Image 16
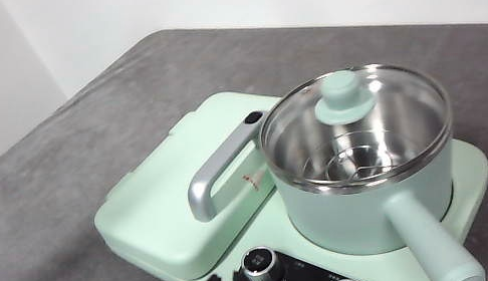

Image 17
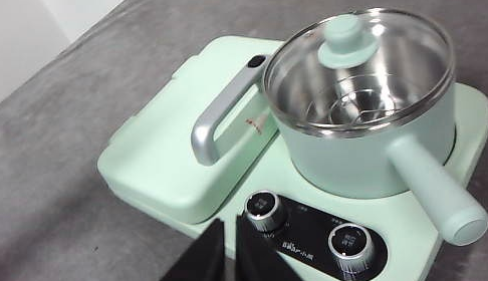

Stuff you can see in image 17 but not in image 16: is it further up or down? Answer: down
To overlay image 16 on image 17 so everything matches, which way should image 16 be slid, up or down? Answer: up
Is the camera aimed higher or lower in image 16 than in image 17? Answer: higher
